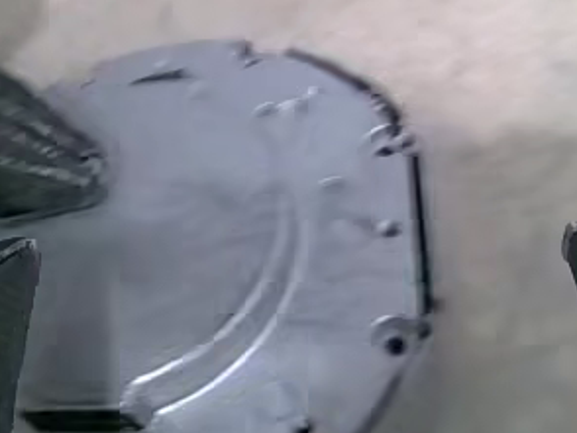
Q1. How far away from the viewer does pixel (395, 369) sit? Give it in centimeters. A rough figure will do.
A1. 10 cm

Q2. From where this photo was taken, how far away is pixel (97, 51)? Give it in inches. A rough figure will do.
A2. 8 in

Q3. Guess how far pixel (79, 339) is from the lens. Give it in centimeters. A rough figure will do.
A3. 11 cm

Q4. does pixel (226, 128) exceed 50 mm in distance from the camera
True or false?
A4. true

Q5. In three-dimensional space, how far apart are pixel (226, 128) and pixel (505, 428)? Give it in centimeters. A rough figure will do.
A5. 6 cm

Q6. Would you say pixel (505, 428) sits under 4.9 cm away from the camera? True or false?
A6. false

